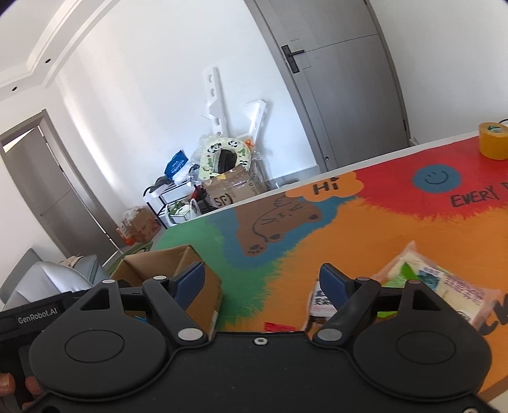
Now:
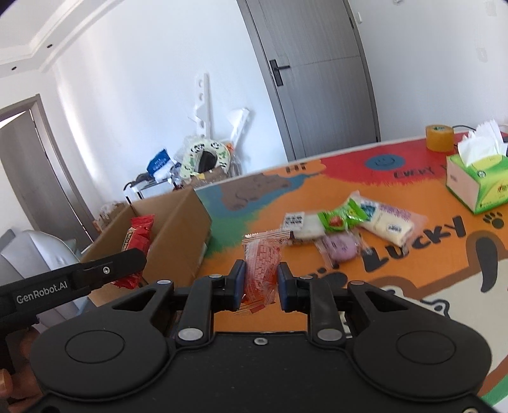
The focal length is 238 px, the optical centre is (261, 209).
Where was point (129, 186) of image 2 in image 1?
[149, 191]
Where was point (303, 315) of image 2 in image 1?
out of view
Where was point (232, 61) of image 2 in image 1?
[241, 51]
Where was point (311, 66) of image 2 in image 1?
[328, 49]
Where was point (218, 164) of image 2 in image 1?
[238, 162]
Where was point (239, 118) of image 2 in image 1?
[256, 112]
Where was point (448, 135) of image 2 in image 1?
[506, 138]
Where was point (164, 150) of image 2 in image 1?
[181, 151]
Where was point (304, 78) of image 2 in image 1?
[321, 62]
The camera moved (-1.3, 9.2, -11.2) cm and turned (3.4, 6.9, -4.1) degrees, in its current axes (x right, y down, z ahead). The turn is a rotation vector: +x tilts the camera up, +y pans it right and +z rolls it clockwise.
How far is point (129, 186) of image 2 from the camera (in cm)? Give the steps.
Same point in image 1: (149, 191)
Lens distortion: too large to triangulate
Depth by eye ≈ 206.4 cm
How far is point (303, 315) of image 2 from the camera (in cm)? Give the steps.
Same point in image 1: out of view, so can't triangulate
Depth by eye ≈ 23.4 cm
